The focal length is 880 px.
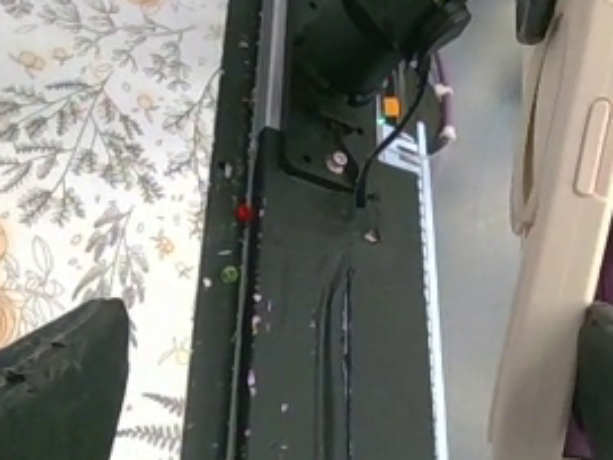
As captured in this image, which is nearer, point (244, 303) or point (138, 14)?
point (244, 303)

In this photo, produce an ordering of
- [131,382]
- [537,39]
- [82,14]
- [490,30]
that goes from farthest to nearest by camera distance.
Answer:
[490,30] > [82,14] > [131,382] > [537,39]

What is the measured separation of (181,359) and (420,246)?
0.194 meters

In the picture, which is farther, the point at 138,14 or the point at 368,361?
the point at 138,14

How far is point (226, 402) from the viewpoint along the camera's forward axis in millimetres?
463

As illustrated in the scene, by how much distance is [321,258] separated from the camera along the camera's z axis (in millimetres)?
535

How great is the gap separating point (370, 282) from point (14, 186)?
0.215 meters

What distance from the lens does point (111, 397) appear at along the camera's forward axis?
0.473 ft

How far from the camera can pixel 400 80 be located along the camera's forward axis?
64.9 centimetres

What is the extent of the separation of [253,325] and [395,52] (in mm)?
203

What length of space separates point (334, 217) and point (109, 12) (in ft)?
0.620

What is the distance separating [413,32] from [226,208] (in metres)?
0.156

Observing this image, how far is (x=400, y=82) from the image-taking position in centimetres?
64.8

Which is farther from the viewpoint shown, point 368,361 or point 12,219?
point 368,361

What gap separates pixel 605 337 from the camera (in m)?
0.131

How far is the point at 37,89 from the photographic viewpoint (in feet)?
1.618

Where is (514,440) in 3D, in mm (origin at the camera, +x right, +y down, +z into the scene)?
(34, 35, 143)

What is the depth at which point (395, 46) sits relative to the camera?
21.86 inches

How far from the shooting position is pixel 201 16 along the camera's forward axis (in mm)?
587

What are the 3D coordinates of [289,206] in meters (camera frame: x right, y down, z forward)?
(-0.010, -0.015, 0.541)

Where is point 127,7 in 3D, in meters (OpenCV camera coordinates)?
(-0.112, -0.140, 0.557)

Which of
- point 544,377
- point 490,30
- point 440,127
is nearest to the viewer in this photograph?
point 544,377

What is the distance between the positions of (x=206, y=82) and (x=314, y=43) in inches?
3.16
